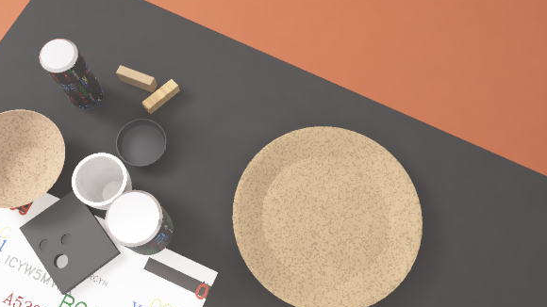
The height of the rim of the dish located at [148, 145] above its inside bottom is 1.5cm.
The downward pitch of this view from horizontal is 72 degrees.
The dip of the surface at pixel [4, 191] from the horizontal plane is 42 degrees.
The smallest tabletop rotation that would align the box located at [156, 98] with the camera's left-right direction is 43 degrees.
